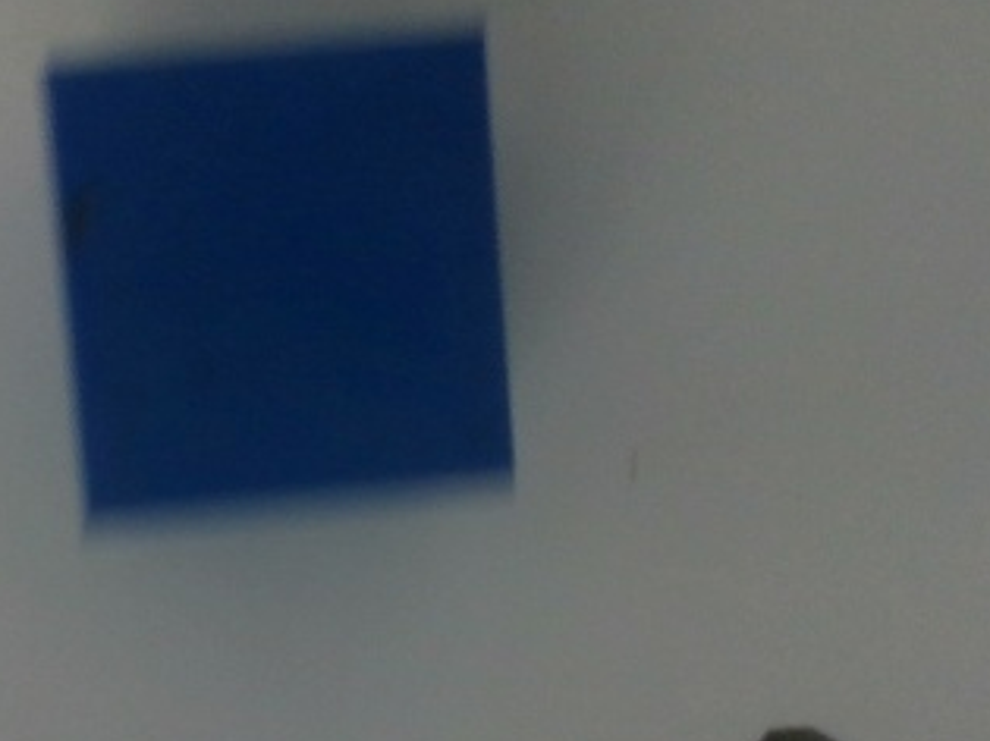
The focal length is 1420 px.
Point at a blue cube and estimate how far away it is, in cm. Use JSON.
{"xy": [275, 180], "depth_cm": 16.4}
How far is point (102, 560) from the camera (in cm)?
21.7
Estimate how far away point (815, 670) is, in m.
0.223
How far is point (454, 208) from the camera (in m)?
0.165
